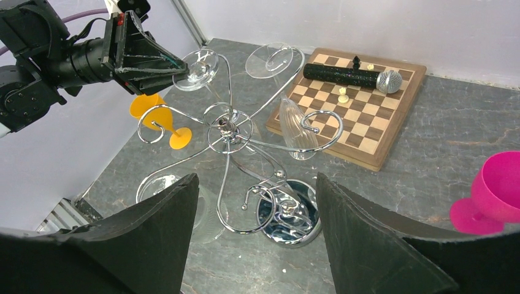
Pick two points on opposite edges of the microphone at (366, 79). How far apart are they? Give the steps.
True size ≈ 23.3 cm
Edge pixels: (303, 75), (401, 82)
Size in the image = √((401 - 303)² + (82 - 75)²) = 98 px
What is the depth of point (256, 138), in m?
0.696
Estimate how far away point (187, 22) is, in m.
0.961
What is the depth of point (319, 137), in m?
0.609
